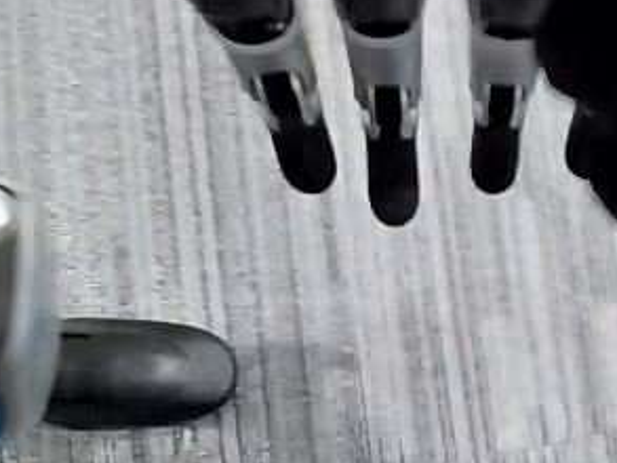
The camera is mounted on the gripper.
The surface at column 527, row 32 has a depth from the camera of thirteen centimetres.
The distance of the surface at column 527, row 32 from the surface at column 306, row 308 is about thirty-six centimetres.
The surface at column 306, row 308 has a depth from the camera of forty-eight centimetres.
